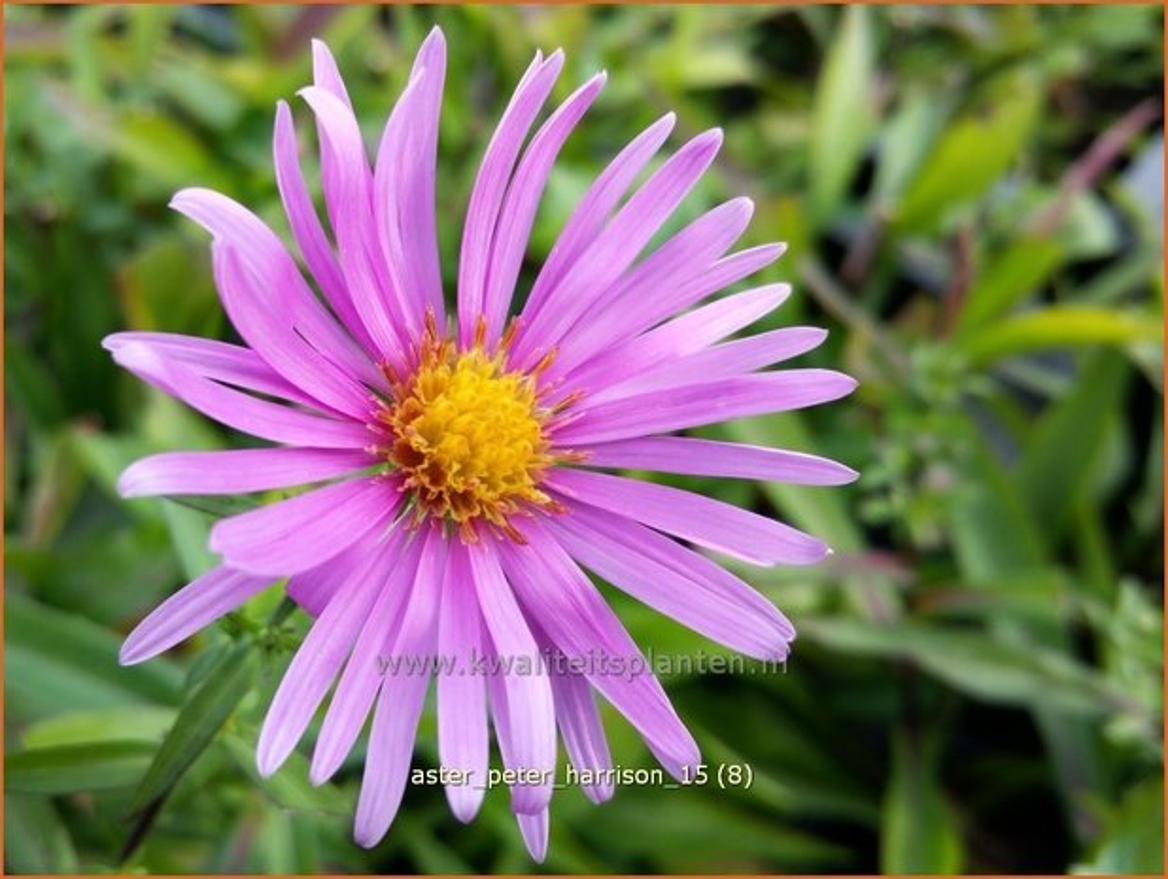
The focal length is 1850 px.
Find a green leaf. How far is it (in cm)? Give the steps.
Position in the image: (1061, 331)
Edges: (959, 343), (1161, 322)
Apparent size = sqrt((1161 - 959)**2 + (343 - 322)**2) = 203 px
Real size ~ 1.7 cm
Distance = focal length * real size / apparent size = 1850 * 1.7 / 203 = 15.5 cm
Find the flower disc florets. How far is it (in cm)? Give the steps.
Position in the image: (467, 435)
Edges: (428, 326), (513, 537)
Apparent size = sqrt((513 - 428)**2 + (537 - 326)**2) = 227 px
Real size ~ 1.2 cm
Distance = focal length * real size / apparent size = 1850 * 1.2 / 227 = 9.8 cm
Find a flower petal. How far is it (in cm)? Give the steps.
Position in the image: (399, 702)
Edges: (369, 845), (437, 528)
Apparent size = sqrt((437 - 369)**2 + (845 - 528)**2) = 324 px
Real size ~ 1.5 cm
Distance = focal length * real size / apparent size = 1850 * 1.5 / 324 = 8.6 cm
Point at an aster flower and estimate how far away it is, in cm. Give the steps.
Position in the image: (480, 445)
Edges: (441, 36), (469, 819)
Apparent size = sqrt((469 - 441)**2 + (819 - 36)**2) = 784 px
Real size ~ 3.9 cm
Distance = focal length * real size / apparent size = 1850 * 3.9 / 784 = 9.2 cm
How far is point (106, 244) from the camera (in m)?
0.15
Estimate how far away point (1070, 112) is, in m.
0.20
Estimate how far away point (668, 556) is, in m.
0.09
